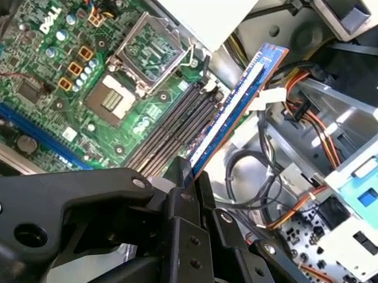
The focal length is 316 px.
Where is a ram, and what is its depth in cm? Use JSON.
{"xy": [234, 106], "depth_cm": 14.7}
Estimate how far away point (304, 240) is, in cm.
36.9
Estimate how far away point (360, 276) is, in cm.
23.9
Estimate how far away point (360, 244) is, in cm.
22.5
